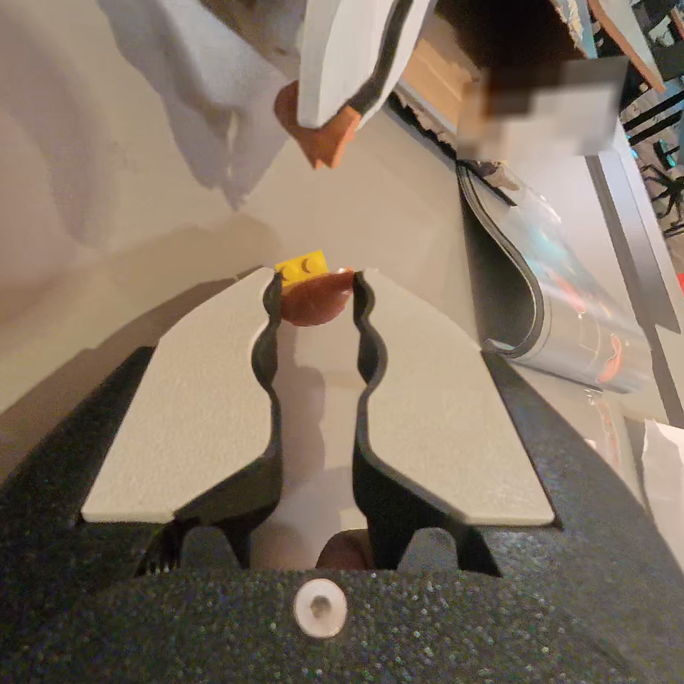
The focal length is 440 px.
Operator: Range to pixel column 44, row 80? (in cm)
Robot: Its depth is about 13.2 centimetres.
Operator: I'd like the distance from the camera to pixel column 478, row 293. (in cm)
Robot: 26.3 centimetres or so.
Operator: How far from the camera would you say the yellow brick located at column 302, row 268 is? (in cm)
Robot: That's 14.2 centimetres.
Operator: The reddish-brown plate located at column 325, row 143 to the cardboard box located at column 503, row 10, how far? (in cm)
Robot: Approximately 44.0 centimetres.
Operator: I need to know which of the cardboard box located at column 503, row 10 and the open booklet located at column 577, row 304 is farther from the camera.
Robot: The cardboard box is further.
